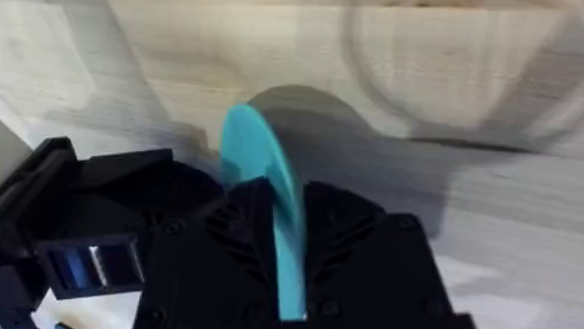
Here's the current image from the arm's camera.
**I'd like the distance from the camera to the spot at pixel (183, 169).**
25.7 centimeters

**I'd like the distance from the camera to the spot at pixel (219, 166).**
25.9 centimeters

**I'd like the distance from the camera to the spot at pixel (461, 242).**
21.2 centimeters

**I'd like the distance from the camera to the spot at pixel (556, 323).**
20.6 centimeters

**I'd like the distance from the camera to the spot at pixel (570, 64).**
15.9 centimeters

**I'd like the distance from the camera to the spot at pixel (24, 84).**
33.5 centimeters

